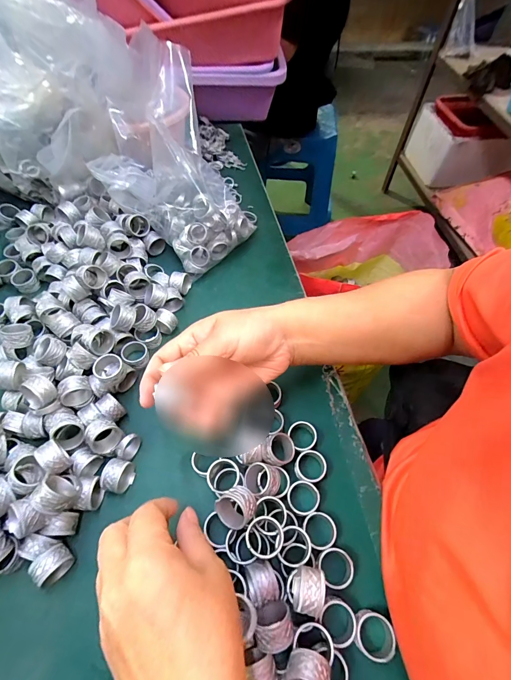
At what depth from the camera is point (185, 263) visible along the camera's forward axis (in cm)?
43.5

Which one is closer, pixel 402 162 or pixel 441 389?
pixel 441 389

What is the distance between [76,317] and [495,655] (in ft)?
1.378

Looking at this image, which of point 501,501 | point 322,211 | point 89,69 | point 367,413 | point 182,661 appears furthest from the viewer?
point 322,211

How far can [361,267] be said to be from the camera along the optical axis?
77.5 centimetres

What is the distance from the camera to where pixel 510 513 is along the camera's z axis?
0.174 metres

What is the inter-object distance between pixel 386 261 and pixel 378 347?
0.526 m

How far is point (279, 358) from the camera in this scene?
0.278 meters

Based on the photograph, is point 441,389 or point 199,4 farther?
point 199,4

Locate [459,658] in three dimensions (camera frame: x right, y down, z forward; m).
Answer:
(0.109, 0.170, 0.175)

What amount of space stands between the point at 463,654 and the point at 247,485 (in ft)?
0.554

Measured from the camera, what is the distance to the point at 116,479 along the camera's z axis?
0.285m

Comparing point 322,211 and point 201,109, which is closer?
point 201,109

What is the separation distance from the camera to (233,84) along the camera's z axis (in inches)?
22.37

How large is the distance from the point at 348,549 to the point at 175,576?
0.559ft

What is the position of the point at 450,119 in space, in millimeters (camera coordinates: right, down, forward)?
(605, -681, 1039)

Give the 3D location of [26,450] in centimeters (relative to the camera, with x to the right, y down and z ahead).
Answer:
(-20.5, 10.0, 30.0)

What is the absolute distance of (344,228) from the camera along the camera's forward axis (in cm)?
67.4

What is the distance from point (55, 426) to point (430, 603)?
1.010 feet

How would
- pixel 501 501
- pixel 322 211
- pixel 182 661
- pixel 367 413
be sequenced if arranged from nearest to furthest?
pixel 182 661 → pixel 501 501 → pixel 367 413 → pixel 322 211

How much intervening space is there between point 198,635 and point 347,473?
19.3 centimetres

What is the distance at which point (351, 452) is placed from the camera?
1.059 feet

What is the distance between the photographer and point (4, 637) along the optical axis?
9.72 inches
